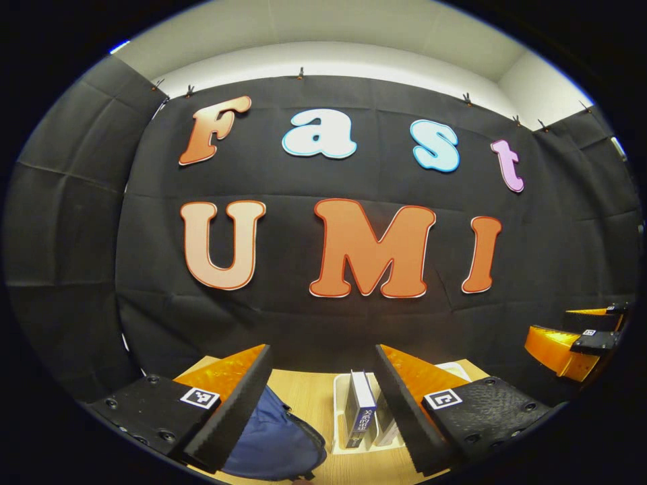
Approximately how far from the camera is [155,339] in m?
0.638

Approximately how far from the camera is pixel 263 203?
654 mm

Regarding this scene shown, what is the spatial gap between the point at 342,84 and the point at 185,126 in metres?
0.689

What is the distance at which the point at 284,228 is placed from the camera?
65.5 cm

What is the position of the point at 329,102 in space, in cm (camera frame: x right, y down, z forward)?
(2.6, -60.8, 65.9)

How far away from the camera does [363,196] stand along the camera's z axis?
0.649 meters

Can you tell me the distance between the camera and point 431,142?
62.5 cm

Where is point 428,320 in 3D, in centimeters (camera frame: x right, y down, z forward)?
(38.0, 31.5, 66.3)

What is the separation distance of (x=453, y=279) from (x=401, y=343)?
32.3 centimetres

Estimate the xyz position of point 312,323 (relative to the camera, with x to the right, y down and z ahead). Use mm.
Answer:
(-37, 307, 671)

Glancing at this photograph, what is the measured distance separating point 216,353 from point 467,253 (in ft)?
3.482

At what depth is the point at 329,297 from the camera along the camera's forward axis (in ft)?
2.155

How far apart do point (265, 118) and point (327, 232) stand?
55.2cm

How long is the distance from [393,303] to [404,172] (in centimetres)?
48.8

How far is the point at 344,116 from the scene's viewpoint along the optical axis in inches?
25.87

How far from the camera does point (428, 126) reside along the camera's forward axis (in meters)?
0.627

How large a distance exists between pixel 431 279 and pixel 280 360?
63.4 cm

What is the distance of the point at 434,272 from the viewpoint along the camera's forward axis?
638 millimetres
